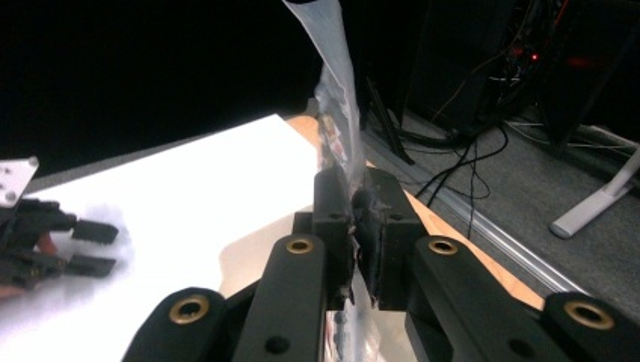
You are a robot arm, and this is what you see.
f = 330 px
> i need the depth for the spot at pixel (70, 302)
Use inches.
12.9in
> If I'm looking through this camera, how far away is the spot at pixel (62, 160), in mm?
1110mm
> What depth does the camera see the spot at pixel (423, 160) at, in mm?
1508mm
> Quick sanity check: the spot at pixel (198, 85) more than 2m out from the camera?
nope
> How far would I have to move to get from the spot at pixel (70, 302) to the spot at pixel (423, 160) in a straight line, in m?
1.404m
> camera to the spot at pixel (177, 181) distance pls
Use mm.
465mm
